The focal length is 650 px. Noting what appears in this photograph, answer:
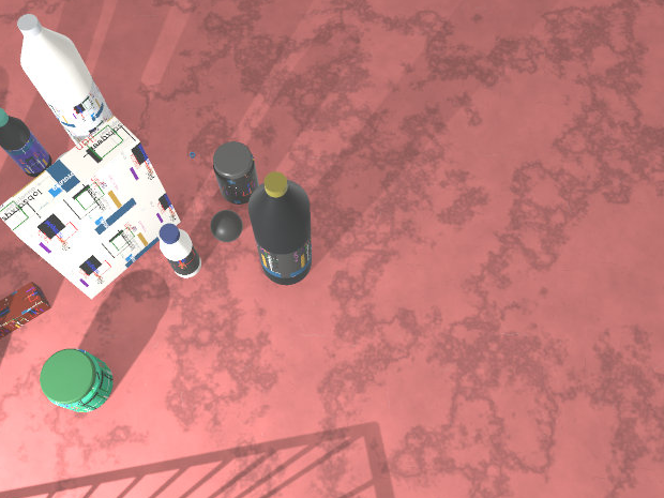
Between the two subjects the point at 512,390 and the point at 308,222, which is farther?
the point at 512,390

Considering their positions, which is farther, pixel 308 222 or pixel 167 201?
pixel 167 201

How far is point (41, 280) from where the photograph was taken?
3.660ft

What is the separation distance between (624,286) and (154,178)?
799mm

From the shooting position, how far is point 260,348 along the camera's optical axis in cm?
108.2

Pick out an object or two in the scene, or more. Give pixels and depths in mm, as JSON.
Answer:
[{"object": "bottle", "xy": [179, 251], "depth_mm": 1017}]

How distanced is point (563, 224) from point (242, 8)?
75.9cm

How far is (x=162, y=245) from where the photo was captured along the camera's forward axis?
1.016m

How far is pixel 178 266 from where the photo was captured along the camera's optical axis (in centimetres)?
106.3

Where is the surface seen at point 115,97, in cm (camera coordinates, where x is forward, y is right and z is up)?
(124.7, -42.3, 29.4)

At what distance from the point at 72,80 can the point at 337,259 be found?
526 mm

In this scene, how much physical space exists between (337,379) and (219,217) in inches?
13.24

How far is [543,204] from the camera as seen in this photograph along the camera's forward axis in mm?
1184

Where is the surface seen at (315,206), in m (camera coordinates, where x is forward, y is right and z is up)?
(1.174, -0.030, 0.077)

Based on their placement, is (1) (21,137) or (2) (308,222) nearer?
(2) (308,222)

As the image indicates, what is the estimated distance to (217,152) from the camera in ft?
3.542

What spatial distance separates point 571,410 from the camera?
1058 millimetres

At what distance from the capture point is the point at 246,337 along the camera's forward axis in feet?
3.568
